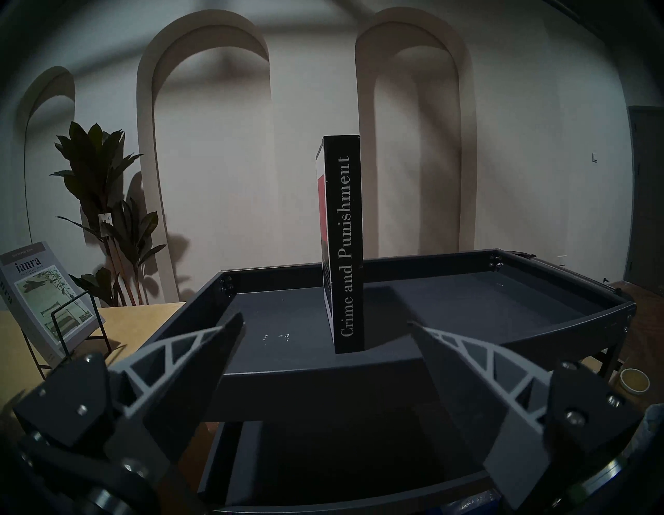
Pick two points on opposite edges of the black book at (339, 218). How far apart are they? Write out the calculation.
True size ~ 26.7 cm
Edges: (337, 135), (344, 352)
Size in pixels = sqrt((344 - 337)**2 + (352 - 135)**2) = 217 px
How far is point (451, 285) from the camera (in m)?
0.530
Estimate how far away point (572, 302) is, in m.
0.377
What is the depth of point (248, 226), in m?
1.668
